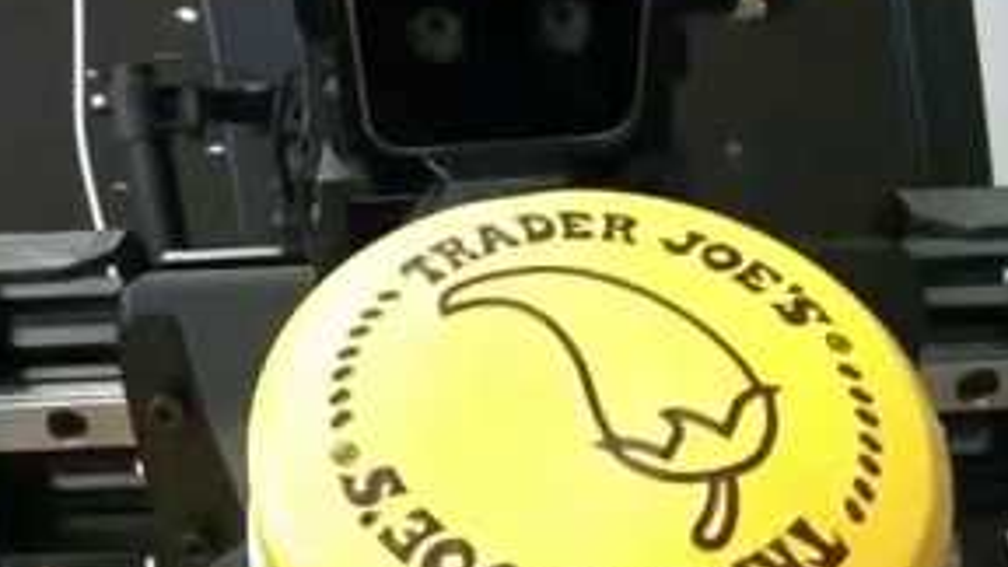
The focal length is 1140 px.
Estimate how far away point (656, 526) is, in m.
0.068
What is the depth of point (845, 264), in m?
0.157
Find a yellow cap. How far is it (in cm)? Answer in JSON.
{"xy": [603, 474], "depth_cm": 7.0}
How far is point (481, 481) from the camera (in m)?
0.070
